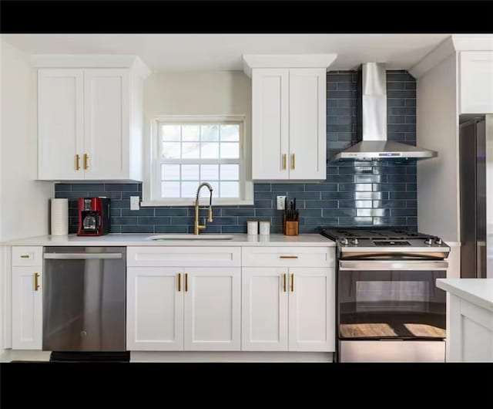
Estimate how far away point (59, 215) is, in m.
2.951
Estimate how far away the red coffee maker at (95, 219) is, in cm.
288.5
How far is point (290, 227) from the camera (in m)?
3.012
